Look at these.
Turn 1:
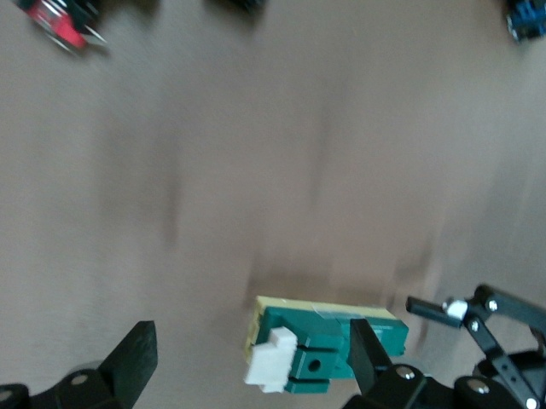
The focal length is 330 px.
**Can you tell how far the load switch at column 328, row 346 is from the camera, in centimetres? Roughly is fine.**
Approximately 21 centimetres.

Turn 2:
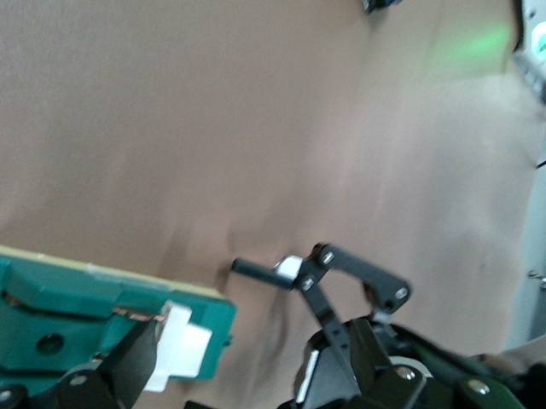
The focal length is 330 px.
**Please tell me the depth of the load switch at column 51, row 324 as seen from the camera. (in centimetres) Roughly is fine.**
Estimated at 12 centimetres.

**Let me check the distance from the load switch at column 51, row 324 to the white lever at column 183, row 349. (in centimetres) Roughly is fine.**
Approximately 6 centimetres.

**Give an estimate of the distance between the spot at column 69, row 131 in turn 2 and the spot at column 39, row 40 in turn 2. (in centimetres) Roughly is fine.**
roughly 4 centimetres

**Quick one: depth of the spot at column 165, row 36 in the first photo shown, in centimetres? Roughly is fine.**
Looks like 18 centimetres.

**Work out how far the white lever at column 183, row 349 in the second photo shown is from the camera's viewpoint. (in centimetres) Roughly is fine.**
I'd estimate 16 centimetres.

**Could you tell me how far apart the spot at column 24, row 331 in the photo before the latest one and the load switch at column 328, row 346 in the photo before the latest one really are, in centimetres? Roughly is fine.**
I get 18 centimetres.

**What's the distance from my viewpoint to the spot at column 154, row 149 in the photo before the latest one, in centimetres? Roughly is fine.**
19 centimetres from the camera.

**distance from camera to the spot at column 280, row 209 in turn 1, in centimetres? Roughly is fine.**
23 centimetres from the camera.

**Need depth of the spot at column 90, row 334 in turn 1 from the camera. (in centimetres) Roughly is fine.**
Approximately 20 centimetres.

